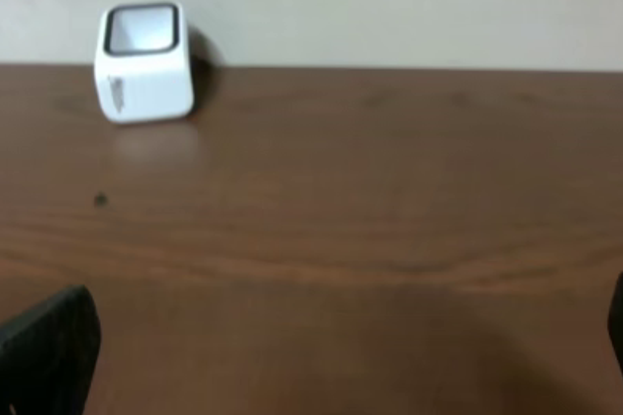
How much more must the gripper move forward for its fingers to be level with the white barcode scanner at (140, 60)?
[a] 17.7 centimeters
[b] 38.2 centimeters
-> b
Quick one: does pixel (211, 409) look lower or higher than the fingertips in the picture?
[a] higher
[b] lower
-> b
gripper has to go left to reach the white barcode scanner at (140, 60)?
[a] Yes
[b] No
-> a
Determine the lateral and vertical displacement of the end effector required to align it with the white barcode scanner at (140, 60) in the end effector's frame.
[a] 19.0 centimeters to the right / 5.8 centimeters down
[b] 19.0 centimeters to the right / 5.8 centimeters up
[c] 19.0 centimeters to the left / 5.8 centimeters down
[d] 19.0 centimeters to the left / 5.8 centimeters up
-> c
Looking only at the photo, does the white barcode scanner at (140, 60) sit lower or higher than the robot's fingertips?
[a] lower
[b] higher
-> b
